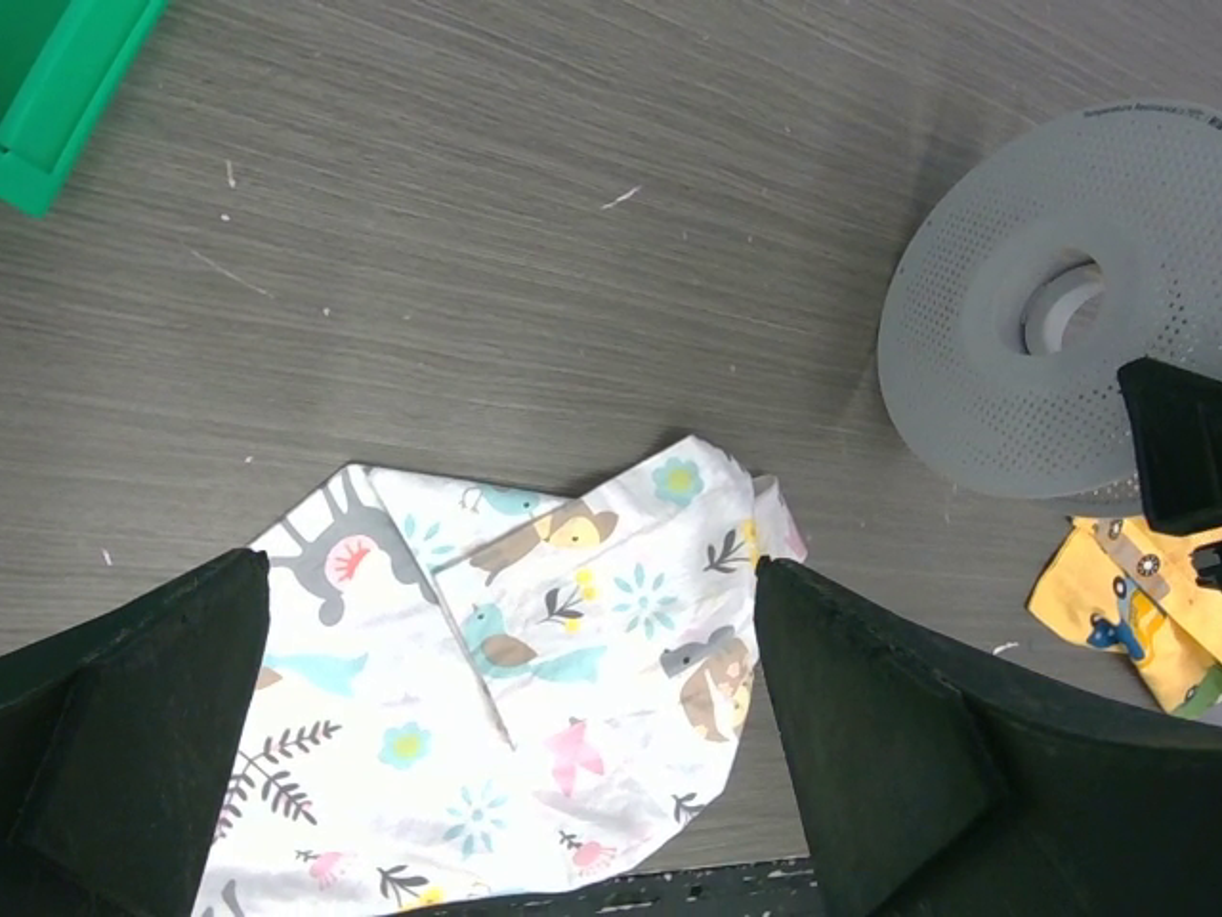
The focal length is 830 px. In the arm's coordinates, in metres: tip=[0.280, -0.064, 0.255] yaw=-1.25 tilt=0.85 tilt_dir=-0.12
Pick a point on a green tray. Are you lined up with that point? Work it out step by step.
Green tray: at (60, 42)
Spot straight below the gripper: (281, 443)
Gap right in the picture ≈ -0.075 m
Gap up in the picture ≈ 0.143 m
Picture right, in the arm's axes = (cos(yaw), sin(yaw)) = (cos(-1.25), sin(-1.25)) = (0.315, -0.949)
Picture up, in the arm's axes = (-sin(yaw), cos(yaw)) = (0.949, 0.315)
Move = gap right * picture right + gap up * picture up = -0.075 * (0.315, -0.949) + 0.143 * (0.949, 0.315) = (0.112, 0.116) m
Goal = tip + move = (0.280, -0.064) + (0.112, 0.116) = (0.392, 0.052) m
Distance to move = sqrt(0.112^2 + 0.116^2) = 0.161 m
Lined up (within 0.02 m)? 0.161 >= 0.02, so no
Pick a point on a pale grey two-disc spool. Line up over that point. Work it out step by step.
Pale grey two-disc spool: at (1138, 190)
Spot straight below the gripper: (281, 443)
Gap right in the picture ≈ 0.365 m
Gap up in the picture ≈ 0.114 m
Picture right, in the arm's axes = (cos(yaw), sin(yaw)) = (cos(-1.25), sin(-1.25)) = (0.315, -0.949)
Picture up, in the arm's axes = (-sin(yaw), cos(yaw)) = (0.949, 0.315)
Move = gap right * picture right + gap up * picture up = 0.365 * (0.315, -0.949) + 0.114 * (0.949, 0.315) = (0.223, -0.310) m
Goal = tip + move = (0.280, -0.064) + (0.223, -0.310) = (0.503, -0.374) m
Distance to move = sqrt(0.223^2 + (-0.310)^2) = 0.382 m
Lined up already (within 0.02 m)? 0.382 >= 0.02, so no
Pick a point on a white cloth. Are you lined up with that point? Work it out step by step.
White cloth: at (497, 711)
Spot straight below the gripper: (281, 443)
Gap right in the picture ≈ 0.096 m
Gap up in the picture ≈ -0.136 m
Picture right, in the arm's axes = (cos(yaw), sin(yaw)) = (cos(-1.25), sin(-1.25)) = (0.315, -0.949)
Picture up, in the arm's axes = (-sin(yaw), cos(yaw)) = (0.949, 0.315)
Move = gap right * picture right + gap up * picture up = 0.096 * (0.315, -0.949) + (-0.136) * (0.949, 0.315) = (-0.099, -0.134) m
Goal = tip + move = (0.280, -0.064) + (-0.099, -0.134) = (0.181, -0.198) m
Distance to move = sqrt((-0.099)^2 + (-0.134)^2) = 0.167 m
Lined up (within 0.02 m)? 0.167 >= 0.02, so no
